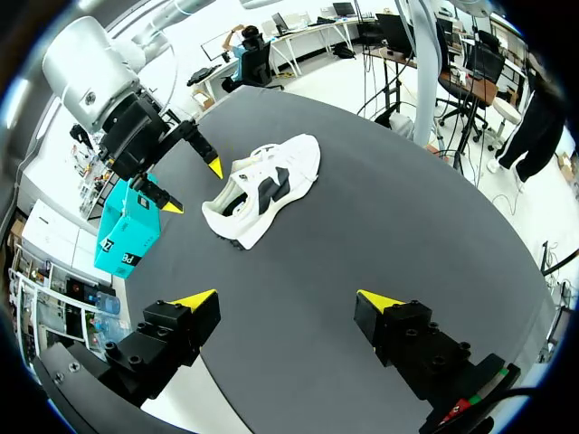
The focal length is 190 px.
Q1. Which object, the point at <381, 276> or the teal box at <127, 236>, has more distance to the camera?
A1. teal box at <127, 236>

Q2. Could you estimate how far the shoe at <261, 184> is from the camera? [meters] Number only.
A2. 0.328

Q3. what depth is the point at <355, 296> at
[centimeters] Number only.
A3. 27.2

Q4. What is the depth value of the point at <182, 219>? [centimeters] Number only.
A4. 51.2

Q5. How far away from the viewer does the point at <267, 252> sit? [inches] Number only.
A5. 14.2

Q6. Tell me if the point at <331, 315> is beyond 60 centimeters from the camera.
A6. no

